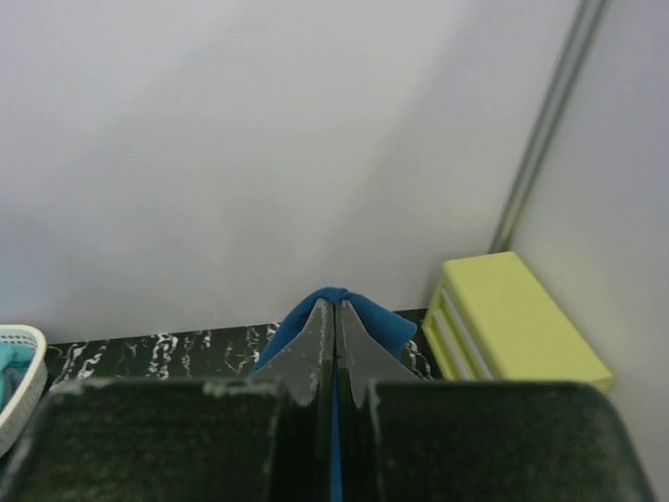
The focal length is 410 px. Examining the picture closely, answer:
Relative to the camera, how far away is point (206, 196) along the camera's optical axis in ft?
2.084

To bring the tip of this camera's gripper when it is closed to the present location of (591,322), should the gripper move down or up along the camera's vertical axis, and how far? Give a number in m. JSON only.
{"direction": "down", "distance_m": 0.081}

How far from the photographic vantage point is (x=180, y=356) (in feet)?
2.569

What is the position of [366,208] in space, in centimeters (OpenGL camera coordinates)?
(4.8, 8.1, -70.7)

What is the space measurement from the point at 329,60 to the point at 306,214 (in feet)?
0.812

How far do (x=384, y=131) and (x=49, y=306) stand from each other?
2.152ft

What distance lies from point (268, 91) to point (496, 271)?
0.480 metres

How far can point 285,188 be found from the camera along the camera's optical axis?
65.3cm

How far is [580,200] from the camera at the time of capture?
0.609 meters

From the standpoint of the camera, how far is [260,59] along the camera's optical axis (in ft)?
1.717

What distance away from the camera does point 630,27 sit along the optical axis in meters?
0.509

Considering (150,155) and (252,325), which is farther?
(252,325)

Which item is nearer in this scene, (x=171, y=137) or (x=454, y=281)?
(x=171, y=137)

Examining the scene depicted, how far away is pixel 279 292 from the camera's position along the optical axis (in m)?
0.803

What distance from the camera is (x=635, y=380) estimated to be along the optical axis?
21.21 inches

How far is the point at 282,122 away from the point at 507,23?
13.17 inches

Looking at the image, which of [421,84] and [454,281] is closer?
[421,84]

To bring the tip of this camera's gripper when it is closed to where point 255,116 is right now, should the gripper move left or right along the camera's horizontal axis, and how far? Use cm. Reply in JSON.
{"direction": "left", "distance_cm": 11.4}

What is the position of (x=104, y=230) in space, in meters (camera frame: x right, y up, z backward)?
(-0.370, 0.039, -0.641)

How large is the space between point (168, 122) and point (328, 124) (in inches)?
8.70

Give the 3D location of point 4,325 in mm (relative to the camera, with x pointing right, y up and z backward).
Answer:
(-584, -123, -708)

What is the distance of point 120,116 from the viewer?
536mm

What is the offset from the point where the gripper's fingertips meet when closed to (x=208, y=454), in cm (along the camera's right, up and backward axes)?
(-0.9, 0.3, 11.6)

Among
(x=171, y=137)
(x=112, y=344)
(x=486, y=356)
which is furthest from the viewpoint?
(x=112, y=344)

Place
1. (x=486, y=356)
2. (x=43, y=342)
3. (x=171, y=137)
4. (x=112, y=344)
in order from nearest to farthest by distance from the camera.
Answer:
(x=171, y=137)
(x=486, y=356)
(x=43, y=342)
(x=112, y=344)

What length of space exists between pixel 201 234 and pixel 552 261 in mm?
588

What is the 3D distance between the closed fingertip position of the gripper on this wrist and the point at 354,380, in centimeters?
7.6
